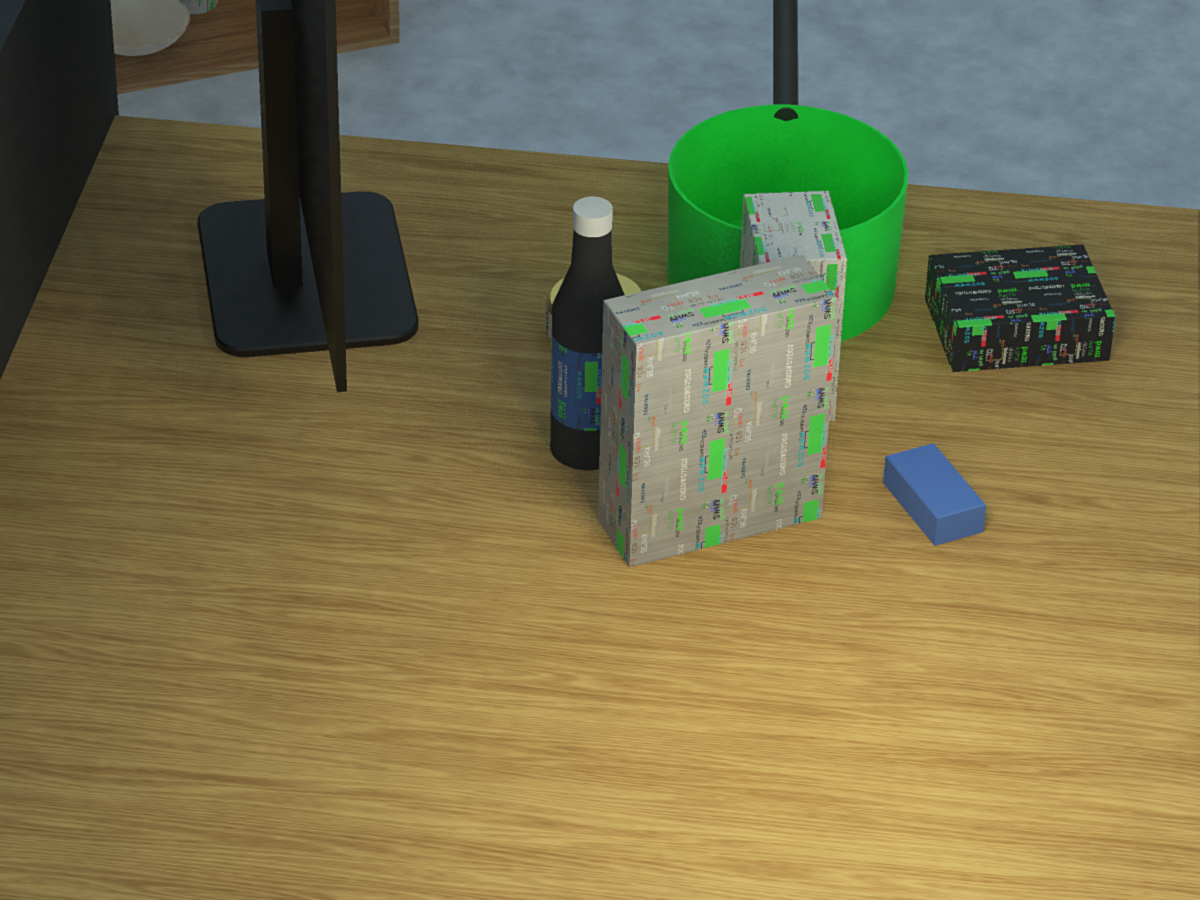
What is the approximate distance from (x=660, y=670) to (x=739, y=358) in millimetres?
239

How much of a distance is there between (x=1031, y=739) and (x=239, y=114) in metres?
2.331

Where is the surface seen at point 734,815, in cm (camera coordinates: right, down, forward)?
(9.5, 25.9, 256.7)

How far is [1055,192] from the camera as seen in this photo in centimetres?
462.5

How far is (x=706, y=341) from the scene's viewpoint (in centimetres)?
267.7

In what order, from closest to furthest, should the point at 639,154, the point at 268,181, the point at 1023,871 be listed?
the point at 1023,871 → the point at 268,181 → the point at 639,154

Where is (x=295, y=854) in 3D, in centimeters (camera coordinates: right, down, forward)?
(-21.2, 28.2, 252.8)

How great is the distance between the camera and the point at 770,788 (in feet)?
8.497

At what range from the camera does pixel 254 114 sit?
186.37 inches

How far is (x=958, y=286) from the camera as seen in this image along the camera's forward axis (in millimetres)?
3005

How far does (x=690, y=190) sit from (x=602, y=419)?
39.5 cm

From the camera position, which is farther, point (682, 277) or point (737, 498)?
point (682, 277)

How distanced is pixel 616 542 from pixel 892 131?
6.657 feet

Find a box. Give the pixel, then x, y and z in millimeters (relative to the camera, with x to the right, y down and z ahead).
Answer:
(715,408), at (87, -31, 2720)

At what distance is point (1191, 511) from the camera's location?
2.850 meters

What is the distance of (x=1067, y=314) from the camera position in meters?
2.977

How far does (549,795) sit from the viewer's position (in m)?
2.580

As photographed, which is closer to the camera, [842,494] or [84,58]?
[842,494]
